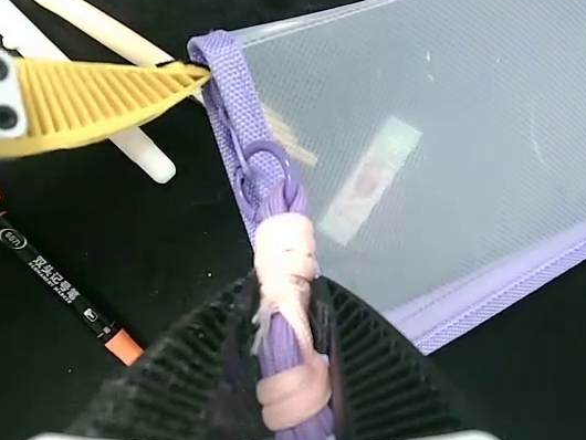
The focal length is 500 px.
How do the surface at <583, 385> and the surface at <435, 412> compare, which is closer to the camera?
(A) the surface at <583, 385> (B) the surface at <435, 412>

B

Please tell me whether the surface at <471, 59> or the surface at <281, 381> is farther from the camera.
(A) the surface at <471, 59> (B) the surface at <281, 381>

A

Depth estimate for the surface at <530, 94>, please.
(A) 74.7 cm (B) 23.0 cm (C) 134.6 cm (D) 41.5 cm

B

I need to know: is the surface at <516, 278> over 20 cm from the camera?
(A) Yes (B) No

A

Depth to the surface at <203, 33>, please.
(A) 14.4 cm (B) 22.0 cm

B

